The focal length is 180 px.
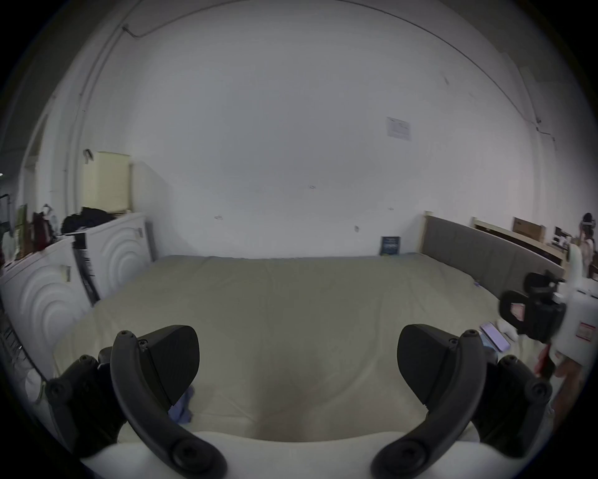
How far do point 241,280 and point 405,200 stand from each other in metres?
1.310

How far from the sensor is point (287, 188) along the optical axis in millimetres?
1138

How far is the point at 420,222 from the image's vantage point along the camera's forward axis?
1.293m

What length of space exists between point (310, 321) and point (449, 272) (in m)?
0.897

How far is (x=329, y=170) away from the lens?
1128 mm

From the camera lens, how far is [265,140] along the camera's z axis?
103.2 centimetres

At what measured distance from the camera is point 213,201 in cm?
111.0

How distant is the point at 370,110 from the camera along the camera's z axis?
101.7 cm

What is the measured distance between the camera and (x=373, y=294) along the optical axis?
2.362 ft

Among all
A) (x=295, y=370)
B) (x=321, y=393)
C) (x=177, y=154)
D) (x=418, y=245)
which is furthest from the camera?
(x=418, y=245)

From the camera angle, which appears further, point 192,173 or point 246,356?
point 192,173

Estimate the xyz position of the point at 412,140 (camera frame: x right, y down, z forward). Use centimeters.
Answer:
(92.4, -81.4, 109.9)

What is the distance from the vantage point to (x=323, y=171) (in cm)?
112.7

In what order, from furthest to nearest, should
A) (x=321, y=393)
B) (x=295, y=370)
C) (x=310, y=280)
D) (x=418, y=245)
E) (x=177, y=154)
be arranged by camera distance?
(x=418, y=245) → (x=177, y=154) → (x=310, y=280) → (x=295, y=370) → (x=321, y=393)

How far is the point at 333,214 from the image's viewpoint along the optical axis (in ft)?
3.983

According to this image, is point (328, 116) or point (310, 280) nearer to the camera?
point (310, 280)

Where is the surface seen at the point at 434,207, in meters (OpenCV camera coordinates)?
(1.214, -0.294, 1.277)

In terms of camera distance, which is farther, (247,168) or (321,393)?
(247,168)

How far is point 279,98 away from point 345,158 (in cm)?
62.7

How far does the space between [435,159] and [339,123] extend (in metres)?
0.937

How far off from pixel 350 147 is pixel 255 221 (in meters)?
0.840

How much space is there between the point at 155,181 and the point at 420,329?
1.573 m

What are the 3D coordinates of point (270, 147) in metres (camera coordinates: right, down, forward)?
(-0.191, -0.608, 1.049)
